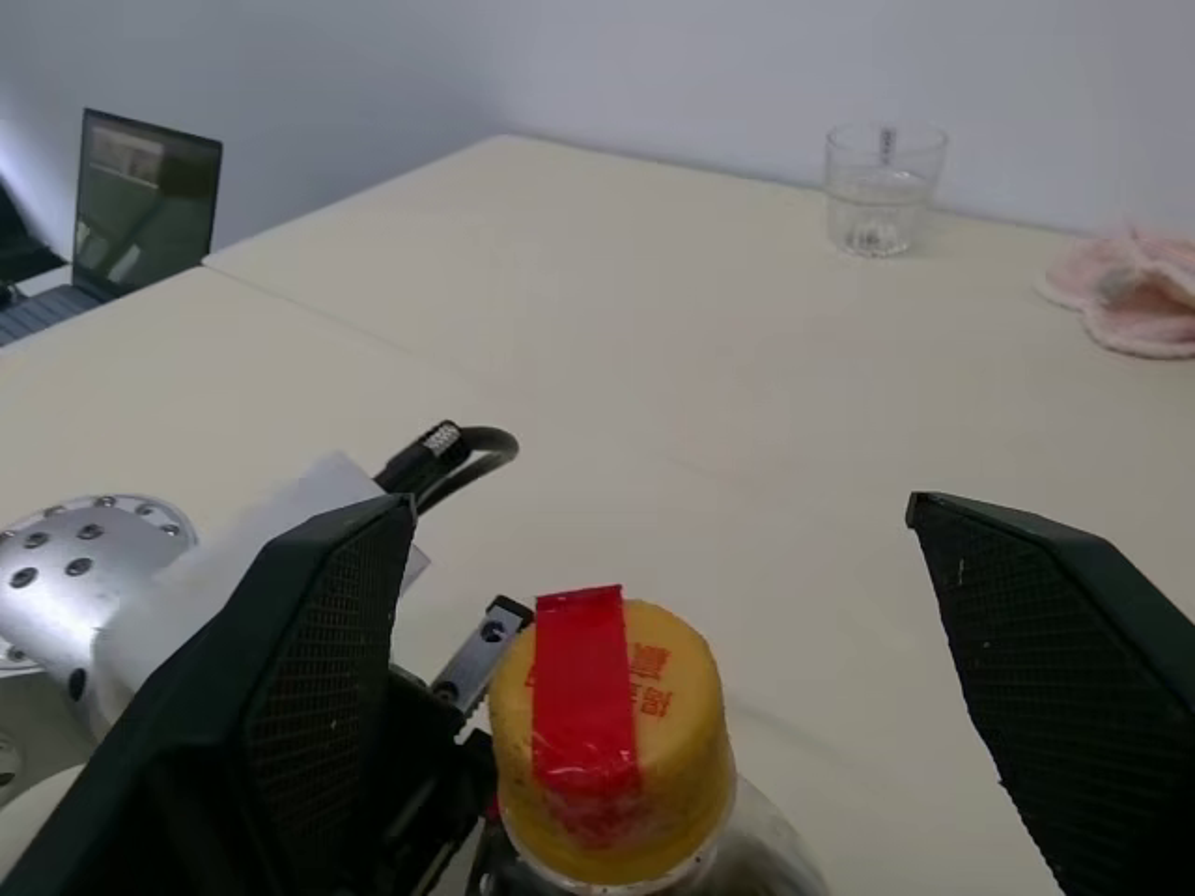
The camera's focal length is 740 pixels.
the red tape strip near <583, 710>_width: 1.2 centimeters.
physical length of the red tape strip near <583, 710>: 3.2 centimeters.
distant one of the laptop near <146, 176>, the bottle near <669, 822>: The laptop.
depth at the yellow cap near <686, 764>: 8.6 centimeters.
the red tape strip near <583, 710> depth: 9.0 centimeters.
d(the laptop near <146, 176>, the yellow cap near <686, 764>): 103.0 centimeters.
